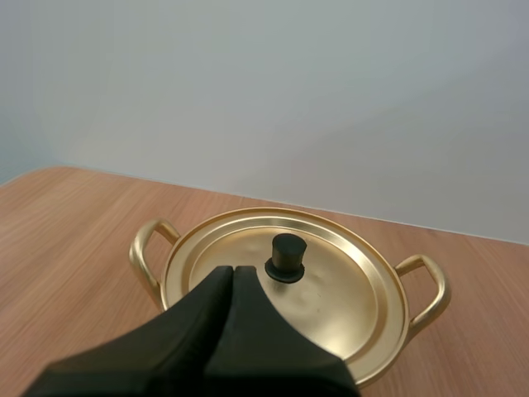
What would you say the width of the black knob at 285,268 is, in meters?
0.021 m.
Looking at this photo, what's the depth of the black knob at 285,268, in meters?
0.216 m.
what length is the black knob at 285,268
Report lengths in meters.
0.033 m.
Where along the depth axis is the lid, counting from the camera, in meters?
0.214 m.
